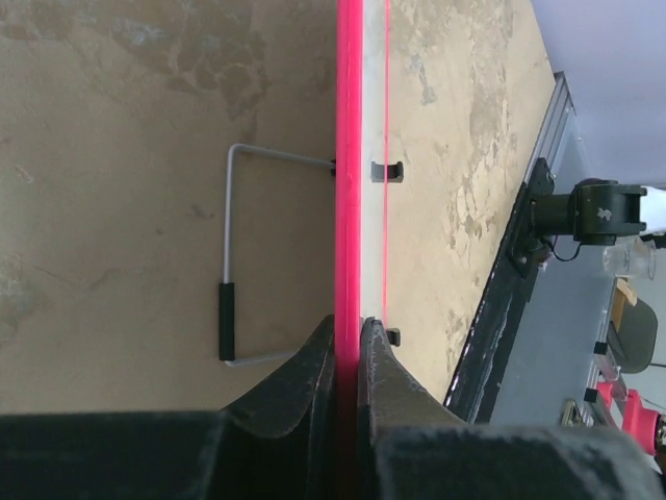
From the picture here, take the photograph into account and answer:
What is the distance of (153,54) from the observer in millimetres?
279

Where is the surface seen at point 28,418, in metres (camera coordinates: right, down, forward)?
(-0.023, 0.013, 0.037)

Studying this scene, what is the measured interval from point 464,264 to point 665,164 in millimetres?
589

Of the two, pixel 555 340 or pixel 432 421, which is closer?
pixel 432 421

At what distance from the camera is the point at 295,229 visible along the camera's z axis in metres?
0.357

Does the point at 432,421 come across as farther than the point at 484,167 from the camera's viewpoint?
No

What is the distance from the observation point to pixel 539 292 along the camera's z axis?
2.335 feet

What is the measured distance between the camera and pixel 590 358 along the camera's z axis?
93.5 centimetres

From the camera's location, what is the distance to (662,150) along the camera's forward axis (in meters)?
0.795

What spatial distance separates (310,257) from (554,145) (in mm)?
589

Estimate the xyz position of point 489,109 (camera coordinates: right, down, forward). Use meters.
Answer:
(0.213, -0.190, 0.589)

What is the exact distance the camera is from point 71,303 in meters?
0.251

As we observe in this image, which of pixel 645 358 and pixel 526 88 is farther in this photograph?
pixel 645 358

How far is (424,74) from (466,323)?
0.989ft

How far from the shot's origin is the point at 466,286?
55.1cm

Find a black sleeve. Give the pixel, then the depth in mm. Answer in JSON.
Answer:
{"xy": [228, 313], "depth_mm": 314}

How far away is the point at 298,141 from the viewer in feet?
1.173

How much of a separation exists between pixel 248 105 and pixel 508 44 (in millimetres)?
479
